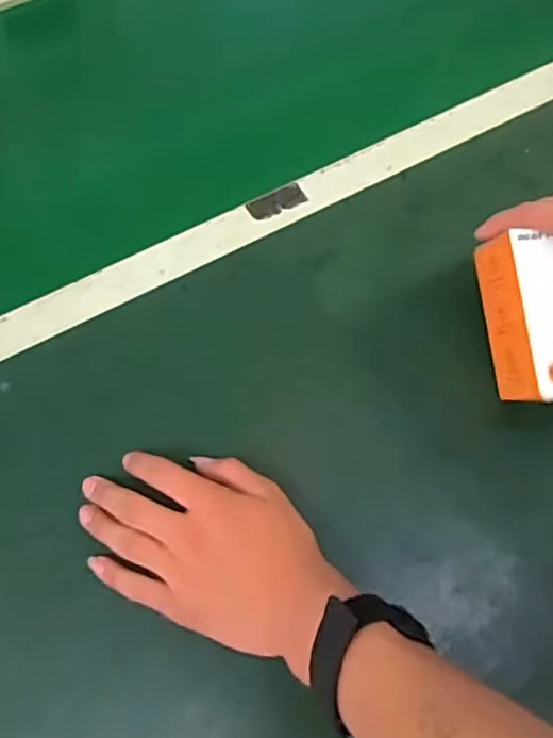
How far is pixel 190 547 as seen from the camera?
1.361ft

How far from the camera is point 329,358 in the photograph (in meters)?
0.512

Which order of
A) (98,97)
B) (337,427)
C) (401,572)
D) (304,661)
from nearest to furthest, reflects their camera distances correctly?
1. (304,661)
2. (401,572)
3. (337,427)
4. (98,97)

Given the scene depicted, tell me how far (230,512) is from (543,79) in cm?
51.7

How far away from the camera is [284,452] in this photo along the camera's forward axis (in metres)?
0.477

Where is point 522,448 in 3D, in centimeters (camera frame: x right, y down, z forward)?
(16.7, 5.0, 48.9)

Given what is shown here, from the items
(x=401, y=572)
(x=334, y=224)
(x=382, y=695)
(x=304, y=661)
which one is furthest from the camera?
(x=334, y=224)

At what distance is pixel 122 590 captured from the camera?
0.422m

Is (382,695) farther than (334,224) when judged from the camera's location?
No

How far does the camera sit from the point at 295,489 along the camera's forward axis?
18.28 inches

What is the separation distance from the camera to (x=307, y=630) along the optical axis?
0.394 metres

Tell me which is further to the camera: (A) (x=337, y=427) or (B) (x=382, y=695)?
(A) (x=337, y=427)

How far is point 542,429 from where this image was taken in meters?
0.494

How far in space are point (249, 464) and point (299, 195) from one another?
0.795ft

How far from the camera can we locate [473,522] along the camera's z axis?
464 millimetres

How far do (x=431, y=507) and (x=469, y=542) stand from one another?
29 millimetres

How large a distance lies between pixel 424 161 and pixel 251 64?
12.46 inches

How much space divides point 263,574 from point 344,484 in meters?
0.093

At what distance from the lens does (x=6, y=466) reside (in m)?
0.452

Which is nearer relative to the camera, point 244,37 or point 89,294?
point 89,294

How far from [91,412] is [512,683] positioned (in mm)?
305

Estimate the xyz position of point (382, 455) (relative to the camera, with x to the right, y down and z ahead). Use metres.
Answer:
(0.071, 0.056, 0.481)

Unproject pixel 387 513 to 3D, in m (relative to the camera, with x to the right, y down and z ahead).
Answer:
(0.070, 0.091, 0.461)
